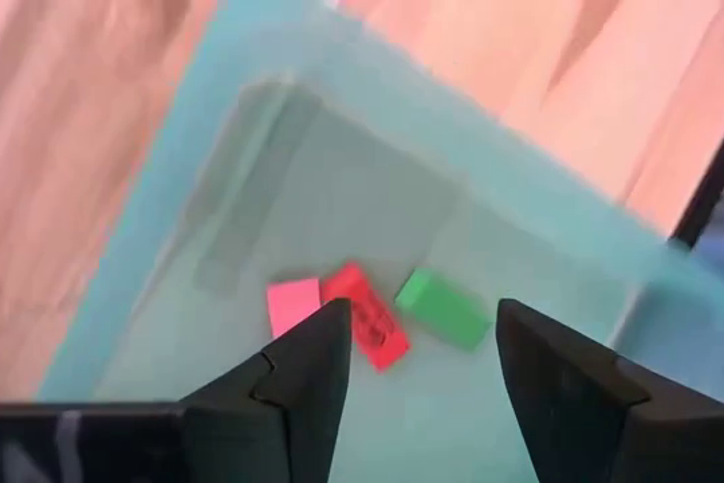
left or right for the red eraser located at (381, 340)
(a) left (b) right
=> (a) left
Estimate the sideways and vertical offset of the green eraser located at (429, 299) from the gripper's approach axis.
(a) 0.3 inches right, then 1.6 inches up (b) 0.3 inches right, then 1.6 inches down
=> (b) 0.3 inches right, then 1.6 inches down
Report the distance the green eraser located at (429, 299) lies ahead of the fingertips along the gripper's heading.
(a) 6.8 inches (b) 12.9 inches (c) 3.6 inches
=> (c) 3.6 inches
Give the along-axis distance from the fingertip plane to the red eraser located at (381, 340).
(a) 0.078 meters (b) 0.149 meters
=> (a) 0.078 meters
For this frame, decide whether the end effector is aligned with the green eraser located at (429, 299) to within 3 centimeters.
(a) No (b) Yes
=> (a) No
